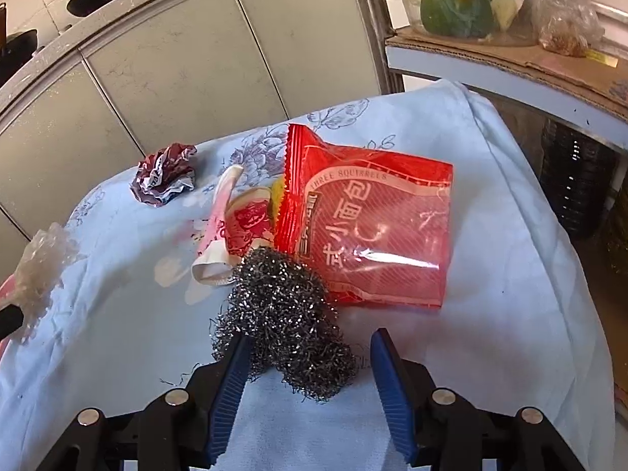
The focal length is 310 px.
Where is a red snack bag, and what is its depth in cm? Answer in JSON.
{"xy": [365, 216], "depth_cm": 12.7}
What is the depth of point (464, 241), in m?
0.156
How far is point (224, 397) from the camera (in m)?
0.082
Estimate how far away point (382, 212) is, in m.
0.125
